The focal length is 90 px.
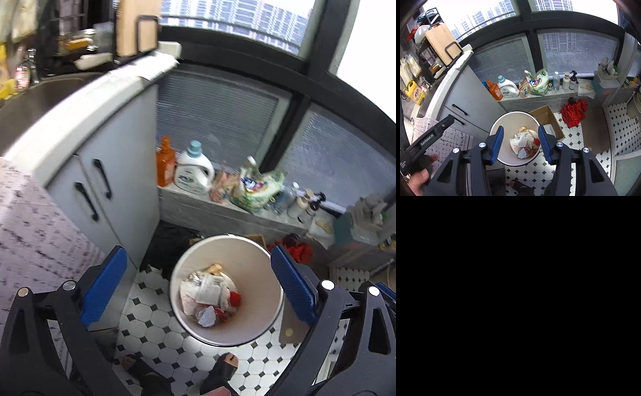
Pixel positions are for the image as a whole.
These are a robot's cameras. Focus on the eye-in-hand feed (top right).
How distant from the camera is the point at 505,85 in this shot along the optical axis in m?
0.765

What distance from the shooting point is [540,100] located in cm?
88.9

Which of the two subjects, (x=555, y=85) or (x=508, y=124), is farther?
(x=555, y=85)

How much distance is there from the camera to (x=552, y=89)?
0.809 meters

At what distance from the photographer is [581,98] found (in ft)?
2.564

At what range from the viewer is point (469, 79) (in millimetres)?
545

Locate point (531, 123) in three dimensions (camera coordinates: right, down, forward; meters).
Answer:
(0.052, 0.093, 0.415)

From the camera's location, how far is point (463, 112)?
45.9 centimetres

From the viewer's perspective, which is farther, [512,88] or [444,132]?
[512,88]

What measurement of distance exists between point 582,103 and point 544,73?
21.05 inches

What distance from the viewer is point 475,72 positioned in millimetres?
776

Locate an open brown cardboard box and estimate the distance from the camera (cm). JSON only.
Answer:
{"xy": [547, 119], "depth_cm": 84.9}

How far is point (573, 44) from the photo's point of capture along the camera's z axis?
0.494 m

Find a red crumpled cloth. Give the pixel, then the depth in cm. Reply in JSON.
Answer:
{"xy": [574, 112], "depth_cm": 82.7}

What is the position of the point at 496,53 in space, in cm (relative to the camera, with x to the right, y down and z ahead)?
(-18.2, -38.6, 61.8)

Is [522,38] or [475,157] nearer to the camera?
[475,157]

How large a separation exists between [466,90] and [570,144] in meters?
1.080

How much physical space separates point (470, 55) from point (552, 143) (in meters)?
0.686

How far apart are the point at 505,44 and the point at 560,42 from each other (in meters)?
0.391
